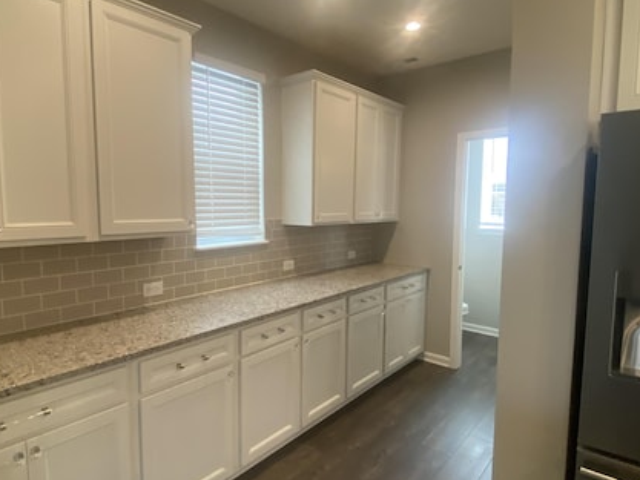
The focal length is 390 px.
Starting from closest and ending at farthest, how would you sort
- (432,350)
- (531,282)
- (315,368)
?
(531,282) < (315,368) < (432,350)

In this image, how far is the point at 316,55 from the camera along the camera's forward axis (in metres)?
3.42

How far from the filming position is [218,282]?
2717mm

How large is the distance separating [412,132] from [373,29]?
1.25 meters

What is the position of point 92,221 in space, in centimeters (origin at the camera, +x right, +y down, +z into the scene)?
(-107, -9, 178)

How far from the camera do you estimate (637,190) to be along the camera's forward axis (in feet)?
4.19

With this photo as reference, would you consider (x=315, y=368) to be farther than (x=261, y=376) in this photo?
Yes

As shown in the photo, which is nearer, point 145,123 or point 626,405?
point 626,405

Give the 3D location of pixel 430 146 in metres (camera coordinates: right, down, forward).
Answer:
(1.05, -0.91, 3.88)

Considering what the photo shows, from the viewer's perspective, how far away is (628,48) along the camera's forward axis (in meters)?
1.49

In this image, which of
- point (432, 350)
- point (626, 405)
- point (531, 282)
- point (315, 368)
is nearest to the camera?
point (626, 405)

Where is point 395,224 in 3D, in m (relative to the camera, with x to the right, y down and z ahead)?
(0.77, -0.16, 4.18)

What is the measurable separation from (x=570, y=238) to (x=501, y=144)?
154 inches

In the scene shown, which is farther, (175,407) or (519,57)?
(175,407)

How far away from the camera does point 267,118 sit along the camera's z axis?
303 centimetres

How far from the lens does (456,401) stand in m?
3.26

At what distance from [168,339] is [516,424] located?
1.51 metres

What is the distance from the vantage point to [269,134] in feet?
9.98

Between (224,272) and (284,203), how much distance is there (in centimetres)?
78

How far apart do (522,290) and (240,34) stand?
7.98ft

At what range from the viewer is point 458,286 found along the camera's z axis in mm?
3830

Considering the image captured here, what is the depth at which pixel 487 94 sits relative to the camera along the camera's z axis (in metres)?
3.53

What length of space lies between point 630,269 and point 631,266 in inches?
0.4
